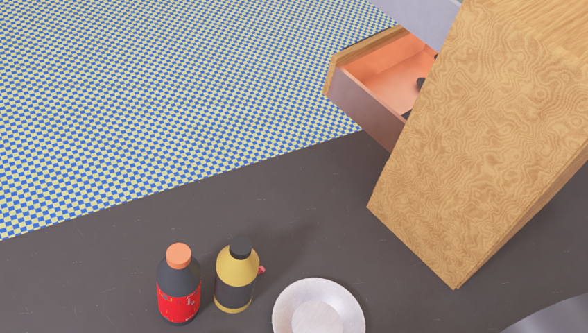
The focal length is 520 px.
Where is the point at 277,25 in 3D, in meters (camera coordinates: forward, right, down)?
(2.291, -0.074, -0.616)

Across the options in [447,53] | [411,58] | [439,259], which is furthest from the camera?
[411,58]

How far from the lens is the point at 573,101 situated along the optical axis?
0.578m

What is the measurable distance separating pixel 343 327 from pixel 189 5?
1832mm

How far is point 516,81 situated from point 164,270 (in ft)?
1.606

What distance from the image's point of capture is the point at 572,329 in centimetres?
40.1

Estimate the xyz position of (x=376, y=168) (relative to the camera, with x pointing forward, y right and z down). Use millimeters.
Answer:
(1016, 159, 5)

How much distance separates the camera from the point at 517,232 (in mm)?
975

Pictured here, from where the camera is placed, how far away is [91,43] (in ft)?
6.647

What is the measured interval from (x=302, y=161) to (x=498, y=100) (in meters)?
0.427

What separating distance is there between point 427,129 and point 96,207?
1.148 metres

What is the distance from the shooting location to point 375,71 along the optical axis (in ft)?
3.235

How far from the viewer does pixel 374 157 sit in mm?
1034

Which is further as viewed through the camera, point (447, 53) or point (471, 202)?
point (471, 202)

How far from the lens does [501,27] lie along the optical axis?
602 millimetres

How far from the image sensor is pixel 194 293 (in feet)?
2.302

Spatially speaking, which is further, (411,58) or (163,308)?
(411,58)
